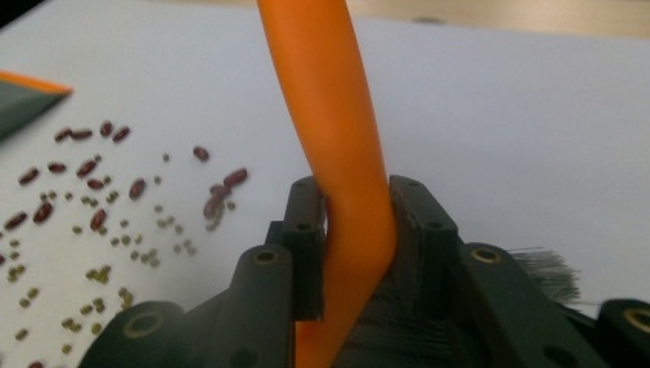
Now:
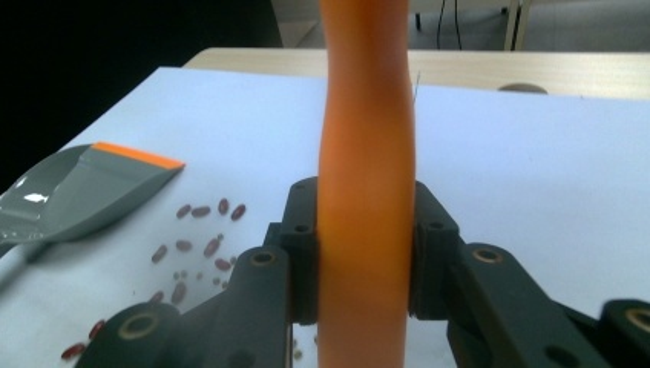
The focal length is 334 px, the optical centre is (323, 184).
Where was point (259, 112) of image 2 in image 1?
[161, 39]
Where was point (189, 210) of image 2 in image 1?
[68, 134]
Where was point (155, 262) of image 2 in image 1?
[23, 186]
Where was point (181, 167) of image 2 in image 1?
[66, 93]
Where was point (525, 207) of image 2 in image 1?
[399, 122]
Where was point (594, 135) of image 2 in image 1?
[473, 59]
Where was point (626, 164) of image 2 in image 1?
[494, 84]
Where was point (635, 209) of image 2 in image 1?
[492, 121]
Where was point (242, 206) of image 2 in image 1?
[126, 128]
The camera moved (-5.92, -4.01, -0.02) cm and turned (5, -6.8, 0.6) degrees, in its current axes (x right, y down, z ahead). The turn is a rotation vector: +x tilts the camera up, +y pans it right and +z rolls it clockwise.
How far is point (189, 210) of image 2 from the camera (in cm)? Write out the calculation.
Same point in image 1: (68, 134)
Lens distortion: small
Without the rotation = (68, 134) rotated by (-5, 6.8, -0.6) degrees = (127, 168)
Disparity in x = 127 − 189 = -62 px
Pixels from centre = 127 − 323 = -196 px
Depth = (focal length × move right − pixels from centre × move ahead) / disparity = (334 × (-5.92) − (-196) × (-0.02)) / (-62) = (-1977.28 − 3.92) / (-62) = -1981.2 / (-62) = 32.0 cm
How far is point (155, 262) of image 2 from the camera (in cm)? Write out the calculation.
Same point in image 1: (23, 186)
Lens distortion: small
Without the rotation = (23, 186) rotated by (-5, 6.8, -0.6) degrees = (87, 216)
Disparity in x = 87 − 155 = -68 px
Pixels from centre = 87 − 323 = -236 px
Depth = (focal length × move right − pixels from centre × move ahead) / disparity = (334 × (-5.92) − (-236) × (-0.02)) / (-68) = (-1977.28 − 4.72) / (-68) = -1982 / (-68) = 29.1 cm
